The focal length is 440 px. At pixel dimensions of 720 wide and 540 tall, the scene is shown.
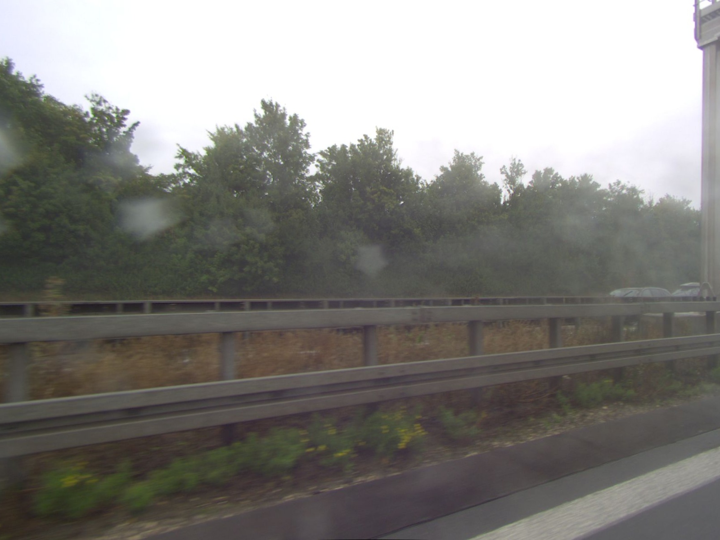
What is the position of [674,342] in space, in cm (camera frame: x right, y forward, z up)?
(461, 632, -102)

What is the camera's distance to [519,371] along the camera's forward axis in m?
4.71

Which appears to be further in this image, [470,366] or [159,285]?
[159,285]

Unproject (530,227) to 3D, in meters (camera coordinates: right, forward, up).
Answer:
(16.55, 42.43, 3.92)

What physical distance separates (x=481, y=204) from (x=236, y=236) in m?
21.5

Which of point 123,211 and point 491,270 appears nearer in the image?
point 123,211

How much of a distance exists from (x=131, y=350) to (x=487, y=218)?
36.9 m

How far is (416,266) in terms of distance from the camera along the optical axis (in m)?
35.7

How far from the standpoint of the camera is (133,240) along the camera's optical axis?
2595cm

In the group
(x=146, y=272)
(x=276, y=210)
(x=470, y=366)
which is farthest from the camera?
(x=276, y=210)

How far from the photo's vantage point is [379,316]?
416 cm

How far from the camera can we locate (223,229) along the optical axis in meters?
26.7

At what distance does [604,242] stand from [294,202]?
114ft

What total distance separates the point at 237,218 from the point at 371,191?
11691 mm

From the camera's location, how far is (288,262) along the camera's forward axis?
98.9ft

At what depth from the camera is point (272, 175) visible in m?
33.1

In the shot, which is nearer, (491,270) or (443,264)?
(443,264)

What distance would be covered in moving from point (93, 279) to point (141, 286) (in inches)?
93.6

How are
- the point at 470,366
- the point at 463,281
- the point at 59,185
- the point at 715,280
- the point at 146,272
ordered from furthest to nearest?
the point at 463,281, the point at 146,272, the point at 59,185, the point at 715,280, the point at 470,366

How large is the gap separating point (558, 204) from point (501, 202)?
9.08 meters

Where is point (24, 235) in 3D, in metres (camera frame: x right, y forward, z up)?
(-17.19, 23.41, 1.71)

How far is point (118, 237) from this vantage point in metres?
25.1

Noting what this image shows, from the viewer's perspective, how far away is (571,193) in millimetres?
47280
